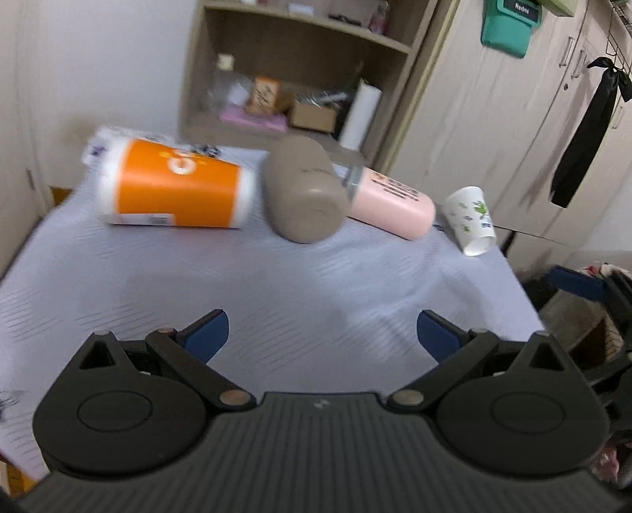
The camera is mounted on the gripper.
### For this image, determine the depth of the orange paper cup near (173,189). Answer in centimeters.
~22.0 cm

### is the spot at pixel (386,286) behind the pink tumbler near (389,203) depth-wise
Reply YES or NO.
NO

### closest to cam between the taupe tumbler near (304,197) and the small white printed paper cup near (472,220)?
the taupe tumbler

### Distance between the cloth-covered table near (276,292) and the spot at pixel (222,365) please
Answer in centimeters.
~8.0 cm

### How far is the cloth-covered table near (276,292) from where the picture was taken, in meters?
~0.240 m

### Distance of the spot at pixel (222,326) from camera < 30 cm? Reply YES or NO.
YES

